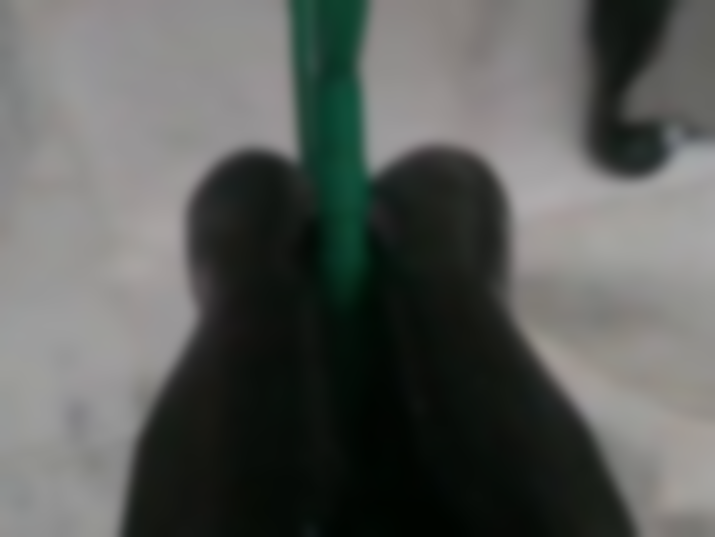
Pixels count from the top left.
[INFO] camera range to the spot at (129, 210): 0.624 m
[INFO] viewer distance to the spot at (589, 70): 0.575 m
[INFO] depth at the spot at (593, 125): 0.589 m
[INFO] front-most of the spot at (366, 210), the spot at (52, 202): the spot at (366, 210)
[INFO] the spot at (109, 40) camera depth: 0.573 m
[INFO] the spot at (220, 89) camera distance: 0.587 m
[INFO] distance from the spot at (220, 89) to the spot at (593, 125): 0.276 m
